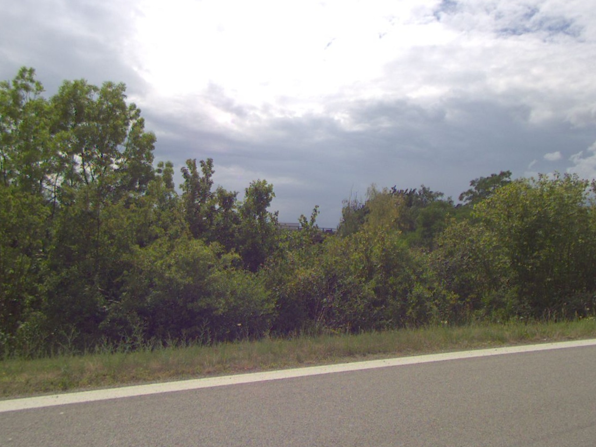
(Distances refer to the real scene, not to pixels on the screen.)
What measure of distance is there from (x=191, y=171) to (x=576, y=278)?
13.8m

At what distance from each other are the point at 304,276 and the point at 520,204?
25.5 feet

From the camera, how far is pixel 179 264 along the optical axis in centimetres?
1170

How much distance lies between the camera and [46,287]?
10088 millimetres

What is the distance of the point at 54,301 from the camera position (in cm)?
991

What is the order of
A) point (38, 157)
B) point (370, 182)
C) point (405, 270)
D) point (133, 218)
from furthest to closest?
point (370, 182) > point (405, 270) > point (38, 157) > point (133, 218)

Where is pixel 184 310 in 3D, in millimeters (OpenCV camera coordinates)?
(-2482, 1834, 11348)

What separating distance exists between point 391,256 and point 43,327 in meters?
10.9

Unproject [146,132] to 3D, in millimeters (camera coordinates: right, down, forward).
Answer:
(-5186, -2975, 17658)

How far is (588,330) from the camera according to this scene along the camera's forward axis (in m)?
9.45

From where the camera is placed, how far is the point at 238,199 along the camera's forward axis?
16.0 metres

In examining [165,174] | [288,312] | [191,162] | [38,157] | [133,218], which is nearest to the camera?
[133,218]

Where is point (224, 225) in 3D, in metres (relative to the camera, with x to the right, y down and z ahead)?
(-2.32, 0.07, 16.32)

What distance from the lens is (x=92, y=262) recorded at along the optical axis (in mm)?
11755

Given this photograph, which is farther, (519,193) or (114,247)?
(519,193)

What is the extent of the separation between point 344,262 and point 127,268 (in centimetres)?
658

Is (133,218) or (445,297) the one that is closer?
(133,218)

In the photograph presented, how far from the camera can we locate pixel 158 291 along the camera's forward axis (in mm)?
11272

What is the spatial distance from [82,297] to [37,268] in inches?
66.3

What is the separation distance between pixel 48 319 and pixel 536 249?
534 inches

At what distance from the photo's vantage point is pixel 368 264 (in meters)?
16.1

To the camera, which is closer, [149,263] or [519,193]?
[149,263]

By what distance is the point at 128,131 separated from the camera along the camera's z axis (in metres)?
18.9
